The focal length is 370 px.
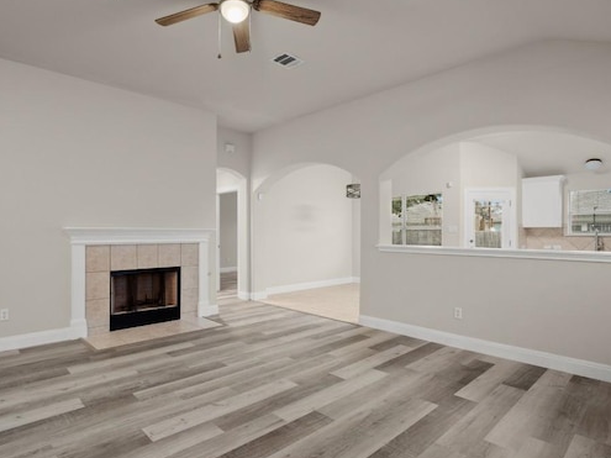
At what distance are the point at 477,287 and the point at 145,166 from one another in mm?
4343

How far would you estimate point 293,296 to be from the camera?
23.7ft

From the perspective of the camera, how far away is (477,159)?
7.46 metres

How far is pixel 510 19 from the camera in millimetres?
3256

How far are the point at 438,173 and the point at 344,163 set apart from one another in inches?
122

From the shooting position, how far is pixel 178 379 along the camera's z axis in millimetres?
3141

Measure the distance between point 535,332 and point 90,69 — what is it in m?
5.44

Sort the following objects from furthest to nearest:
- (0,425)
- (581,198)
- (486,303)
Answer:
(581,198)
(486,303)
(0,425)

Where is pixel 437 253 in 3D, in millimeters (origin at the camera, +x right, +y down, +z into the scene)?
(1524, 286, 4505)

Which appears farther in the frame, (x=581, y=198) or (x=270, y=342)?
(x=581, y=198)

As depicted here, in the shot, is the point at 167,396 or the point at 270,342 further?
the point at 270,342

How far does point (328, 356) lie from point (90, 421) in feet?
7.33

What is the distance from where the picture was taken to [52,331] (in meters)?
4.00

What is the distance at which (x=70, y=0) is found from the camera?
9.05 feet

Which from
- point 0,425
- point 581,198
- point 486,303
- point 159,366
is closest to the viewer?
point 0,425

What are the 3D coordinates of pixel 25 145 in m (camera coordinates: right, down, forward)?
(-3.11, -0.93, 3.82)

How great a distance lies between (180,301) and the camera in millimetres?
5202

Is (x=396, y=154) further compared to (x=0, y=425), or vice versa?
(x=396, y=154)

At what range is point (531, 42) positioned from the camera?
146 inches

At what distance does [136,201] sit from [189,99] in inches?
63.1

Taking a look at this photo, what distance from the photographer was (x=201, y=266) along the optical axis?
5.46 m

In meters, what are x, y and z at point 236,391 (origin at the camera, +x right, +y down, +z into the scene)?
(-0.57, 1.31, 2.95)

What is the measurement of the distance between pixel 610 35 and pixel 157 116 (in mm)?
4855
